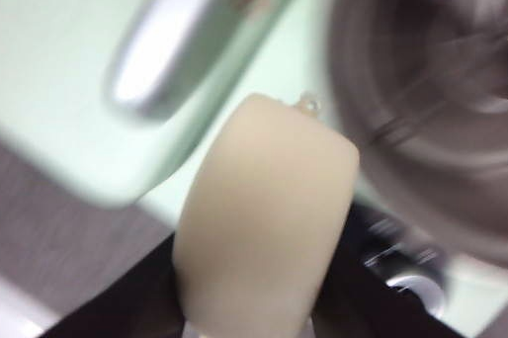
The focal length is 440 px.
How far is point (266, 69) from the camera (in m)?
0.23
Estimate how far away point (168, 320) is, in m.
0.10
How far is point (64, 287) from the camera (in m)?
0.33
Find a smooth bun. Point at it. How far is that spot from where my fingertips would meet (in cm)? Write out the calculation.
Where the fingertips would meet: pixel (249, 237), depth ≈ 12.3 cm
Smooth bun: pixel (263, 252), depth ≈ 8.4 cm
Forward = object depth - fingertip depth = 8.4 - 12.3 = -3.9 cm
Right of the fingertips ≈ 0.2 cm
Down from the fingertips ≈ -0.7 cm
Straight-line distance = √(forward² + right² + down²) = √((-3.9)² + 0.2² + (-0.7)²) = 4.0 cm
